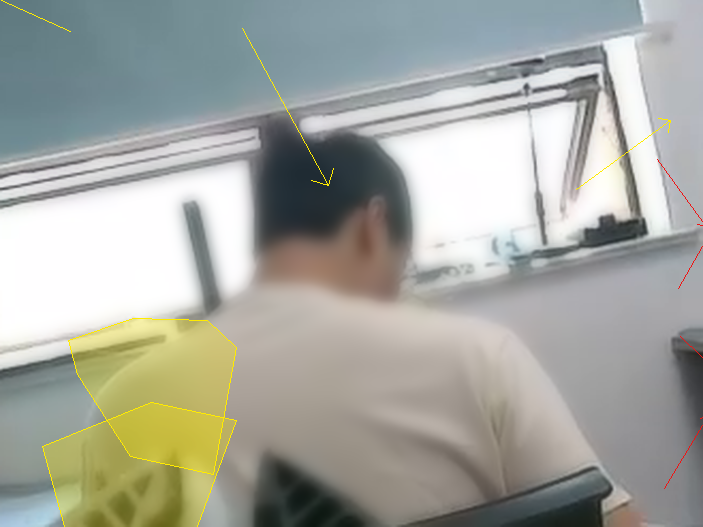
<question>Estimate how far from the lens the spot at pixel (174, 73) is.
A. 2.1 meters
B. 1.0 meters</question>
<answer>A.</answer>
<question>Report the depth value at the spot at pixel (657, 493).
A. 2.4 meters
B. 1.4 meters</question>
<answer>A.</answer>
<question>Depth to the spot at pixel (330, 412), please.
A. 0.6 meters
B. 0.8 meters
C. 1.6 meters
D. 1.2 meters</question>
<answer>B.</answer>
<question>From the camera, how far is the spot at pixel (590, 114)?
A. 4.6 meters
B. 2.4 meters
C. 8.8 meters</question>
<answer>B.</answer>
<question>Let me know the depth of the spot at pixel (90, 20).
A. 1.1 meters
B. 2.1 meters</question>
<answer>B.</answer>
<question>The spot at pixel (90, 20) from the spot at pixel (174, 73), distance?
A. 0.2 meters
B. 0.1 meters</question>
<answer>A.</answer>
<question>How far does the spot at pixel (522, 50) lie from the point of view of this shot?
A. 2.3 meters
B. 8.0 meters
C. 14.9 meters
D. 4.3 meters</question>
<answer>A.</answer>
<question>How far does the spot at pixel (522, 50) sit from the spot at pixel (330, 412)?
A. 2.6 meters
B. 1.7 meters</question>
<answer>B.</answer>
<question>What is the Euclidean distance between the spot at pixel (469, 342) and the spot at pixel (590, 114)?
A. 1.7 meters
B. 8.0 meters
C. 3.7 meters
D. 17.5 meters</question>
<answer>A.</answer>
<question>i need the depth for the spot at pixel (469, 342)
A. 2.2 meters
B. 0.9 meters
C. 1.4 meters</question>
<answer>B.</answer>
